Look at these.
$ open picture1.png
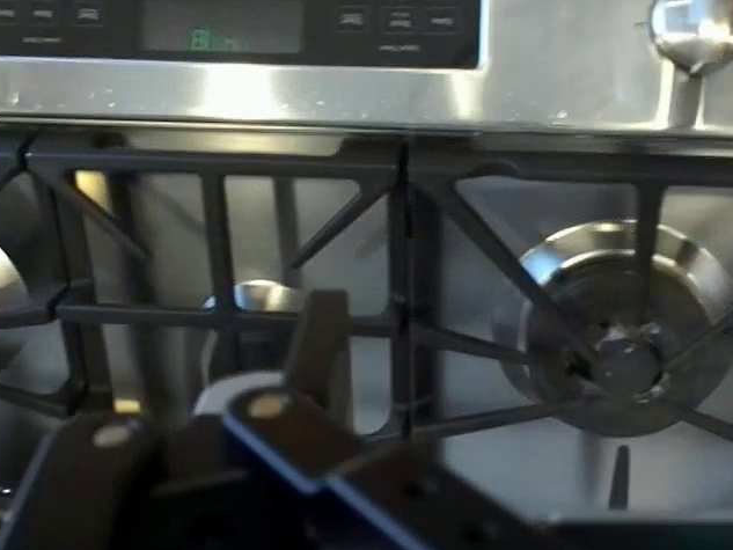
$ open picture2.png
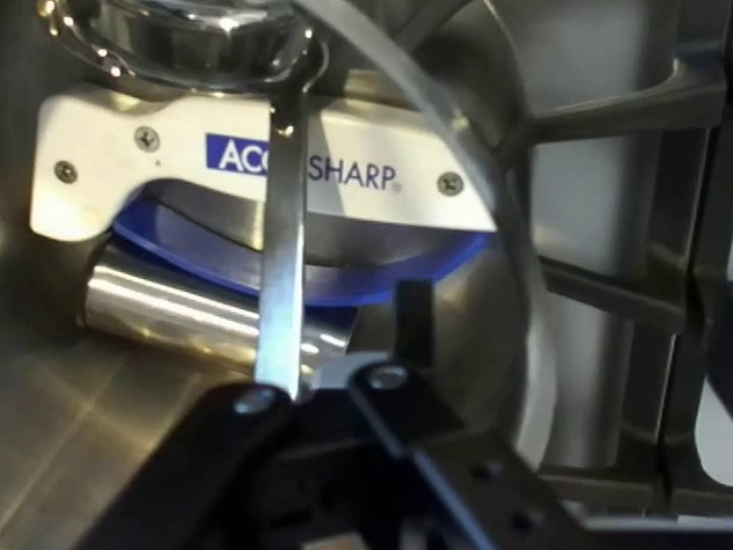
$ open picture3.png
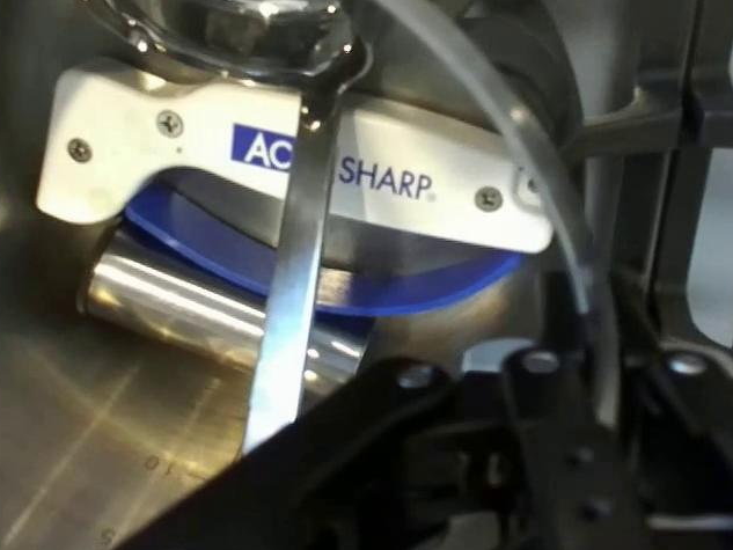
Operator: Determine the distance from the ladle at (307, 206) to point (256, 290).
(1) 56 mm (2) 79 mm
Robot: 1
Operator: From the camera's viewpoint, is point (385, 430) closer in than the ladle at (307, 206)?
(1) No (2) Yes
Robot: 2
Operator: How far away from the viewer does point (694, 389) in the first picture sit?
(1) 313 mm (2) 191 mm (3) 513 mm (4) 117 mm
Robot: 3
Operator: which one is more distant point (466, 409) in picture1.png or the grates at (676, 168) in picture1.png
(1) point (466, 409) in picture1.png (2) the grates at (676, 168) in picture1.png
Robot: 1
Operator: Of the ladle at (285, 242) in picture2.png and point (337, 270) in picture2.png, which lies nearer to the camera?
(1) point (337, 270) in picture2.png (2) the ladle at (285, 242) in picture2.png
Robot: 2
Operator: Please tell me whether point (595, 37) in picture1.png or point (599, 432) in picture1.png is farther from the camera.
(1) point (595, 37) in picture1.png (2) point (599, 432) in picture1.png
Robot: 2
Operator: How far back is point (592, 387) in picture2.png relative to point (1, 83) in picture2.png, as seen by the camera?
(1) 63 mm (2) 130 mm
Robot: 2
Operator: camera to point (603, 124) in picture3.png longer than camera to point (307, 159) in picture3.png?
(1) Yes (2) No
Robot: 1
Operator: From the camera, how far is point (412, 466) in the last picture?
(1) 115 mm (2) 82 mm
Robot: 1
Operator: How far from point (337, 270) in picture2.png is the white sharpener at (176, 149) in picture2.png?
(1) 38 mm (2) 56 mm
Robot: 2
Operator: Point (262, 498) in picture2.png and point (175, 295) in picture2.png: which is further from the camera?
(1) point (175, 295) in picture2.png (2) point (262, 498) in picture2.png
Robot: 1
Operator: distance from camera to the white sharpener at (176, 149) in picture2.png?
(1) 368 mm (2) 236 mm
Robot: 2
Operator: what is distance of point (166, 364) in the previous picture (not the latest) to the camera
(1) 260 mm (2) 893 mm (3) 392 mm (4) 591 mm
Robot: 1
